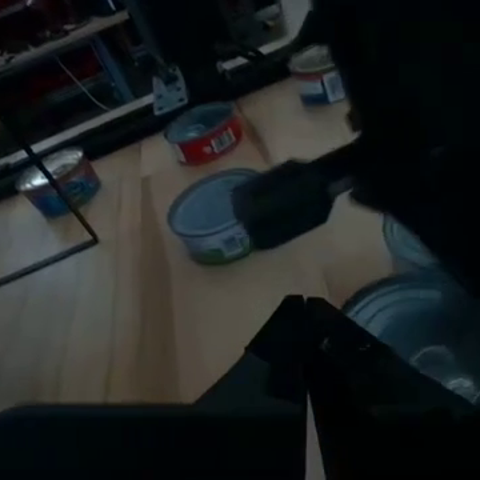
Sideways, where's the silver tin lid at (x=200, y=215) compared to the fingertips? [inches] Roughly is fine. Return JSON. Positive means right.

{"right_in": -3}

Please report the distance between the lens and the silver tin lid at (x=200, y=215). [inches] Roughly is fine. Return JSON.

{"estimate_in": 13}

